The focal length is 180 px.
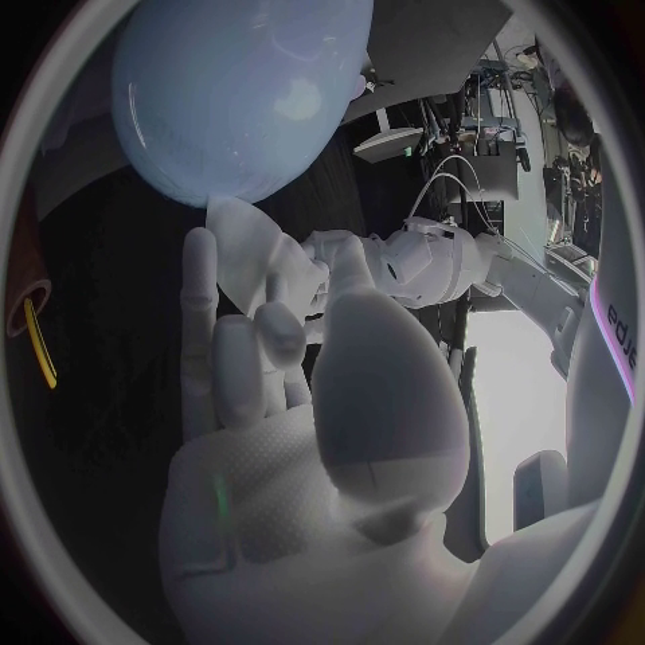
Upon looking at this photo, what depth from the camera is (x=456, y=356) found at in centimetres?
48.5

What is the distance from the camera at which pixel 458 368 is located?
0.467m

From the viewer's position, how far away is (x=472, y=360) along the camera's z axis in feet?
1.418

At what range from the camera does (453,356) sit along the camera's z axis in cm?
49.0

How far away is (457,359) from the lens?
479 mm
